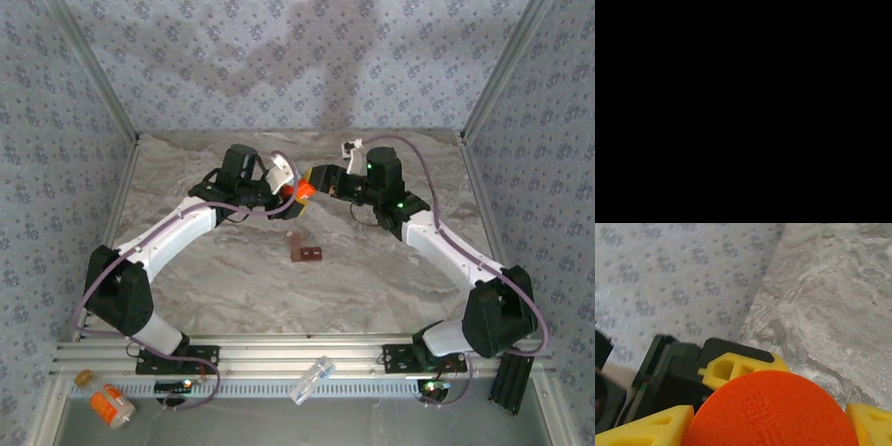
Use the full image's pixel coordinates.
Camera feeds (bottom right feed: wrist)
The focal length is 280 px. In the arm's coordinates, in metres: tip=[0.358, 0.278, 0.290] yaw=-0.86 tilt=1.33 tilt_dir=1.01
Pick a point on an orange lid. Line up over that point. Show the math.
Orange lid: pixel (769, 428)
Going straight down, the gripper lands at: (769, 419)
Error right in the image ≈ 0.012 m
Error up in the image ≈ -0.009 m
Image right, in the arm's axes = (cos(yaw), sin(yaw)) = (cos(-0.86), sin(-0.86)) = (0.652, -0.758)
Image up, in the arm's axes = (-sin(yaw), cos(yaw)) = (0.758, 0.652)
Move = error right · image right + error up · image up = 0.012 · (0.652, -0.758) + (-0.009) · (0.758, 0.652) = (0.001, -0.015) m
Goal = tip + move = (0.358, 0.278) + (0.001, -0.015) = (0.359, 0.263) m
Distance to move = √(0.001² + (-0.015)²) = 0.015 m
Already lined up (within 0.02 m)? 0.015 < 0.02, so yes
